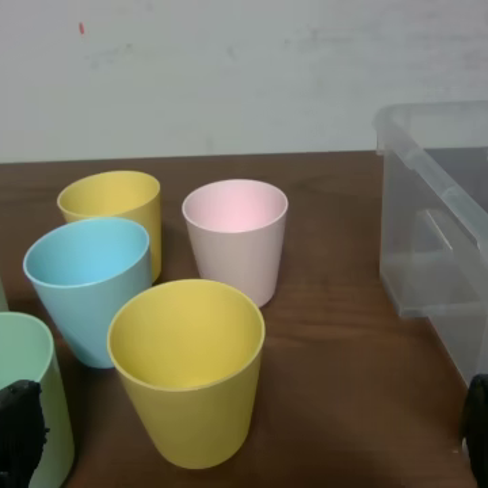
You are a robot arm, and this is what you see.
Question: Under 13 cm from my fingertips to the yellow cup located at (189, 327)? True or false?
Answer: False.

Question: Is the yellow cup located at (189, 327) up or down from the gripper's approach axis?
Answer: Down.

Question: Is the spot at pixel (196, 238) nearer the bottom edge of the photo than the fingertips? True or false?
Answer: False.

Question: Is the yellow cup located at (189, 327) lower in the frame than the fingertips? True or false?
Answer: False.

